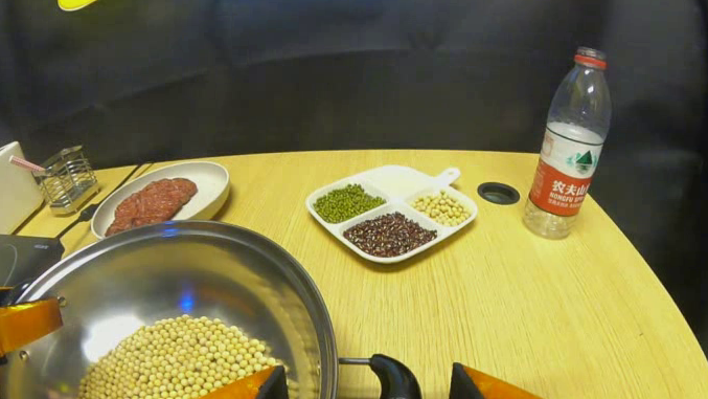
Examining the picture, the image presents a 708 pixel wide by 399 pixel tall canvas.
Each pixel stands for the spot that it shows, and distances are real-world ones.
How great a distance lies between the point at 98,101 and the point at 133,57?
160mm

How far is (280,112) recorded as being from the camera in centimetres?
56.4

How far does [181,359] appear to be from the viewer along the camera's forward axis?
19.8cm

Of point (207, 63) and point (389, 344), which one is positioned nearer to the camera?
point (389, 344)

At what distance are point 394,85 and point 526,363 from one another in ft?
1.576

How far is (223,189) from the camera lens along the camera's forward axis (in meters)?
0.404

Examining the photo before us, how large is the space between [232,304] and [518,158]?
0.486 m

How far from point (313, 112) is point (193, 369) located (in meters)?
0.478

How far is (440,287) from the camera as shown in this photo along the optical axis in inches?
10.71

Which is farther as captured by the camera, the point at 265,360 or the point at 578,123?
the point at 578,123

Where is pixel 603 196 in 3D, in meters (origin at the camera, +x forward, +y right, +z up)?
(0.532, 0.492, 0.022)

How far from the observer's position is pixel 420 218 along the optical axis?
337 mm

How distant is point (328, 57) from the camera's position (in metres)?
0.507

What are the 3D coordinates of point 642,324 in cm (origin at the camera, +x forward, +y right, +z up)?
(19.7, 26.0, -11.8)

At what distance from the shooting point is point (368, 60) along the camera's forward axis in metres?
0.504

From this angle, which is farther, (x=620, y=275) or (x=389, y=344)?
(x=620, y=275)

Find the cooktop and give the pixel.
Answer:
[6, 259]

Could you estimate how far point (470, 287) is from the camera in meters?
0.268
